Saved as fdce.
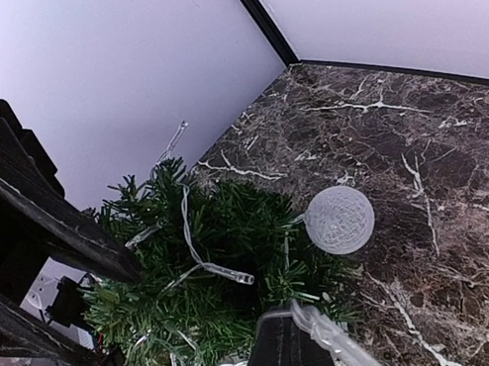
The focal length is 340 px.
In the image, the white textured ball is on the right.
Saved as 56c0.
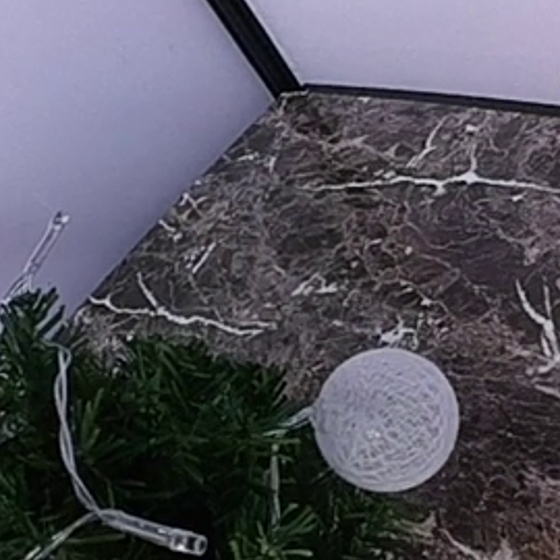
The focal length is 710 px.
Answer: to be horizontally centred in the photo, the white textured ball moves left.
